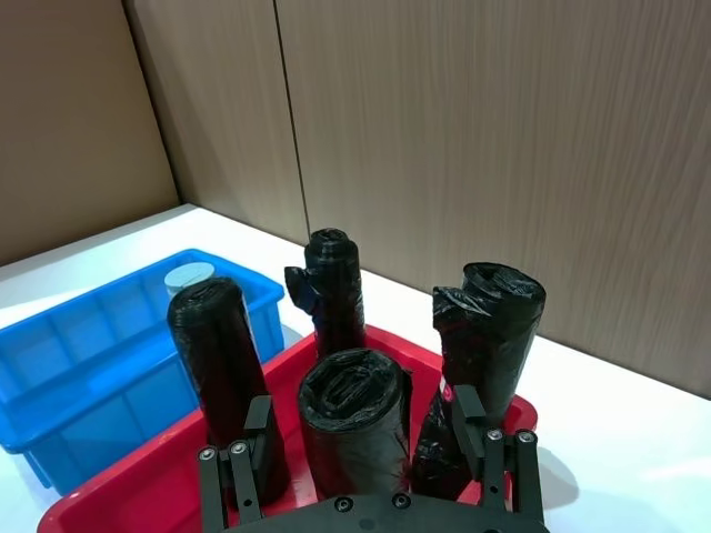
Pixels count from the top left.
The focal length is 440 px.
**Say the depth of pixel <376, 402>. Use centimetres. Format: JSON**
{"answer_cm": 16.4}

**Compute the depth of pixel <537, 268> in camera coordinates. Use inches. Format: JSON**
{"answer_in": 16.1}

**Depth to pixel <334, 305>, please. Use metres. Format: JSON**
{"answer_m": 0.301}

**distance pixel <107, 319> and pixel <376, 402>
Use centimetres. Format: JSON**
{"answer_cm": 39.9}

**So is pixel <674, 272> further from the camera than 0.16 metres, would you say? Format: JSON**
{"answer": true}

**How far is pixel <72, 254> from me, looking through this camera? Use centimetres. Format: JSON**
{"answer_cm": 72.6}

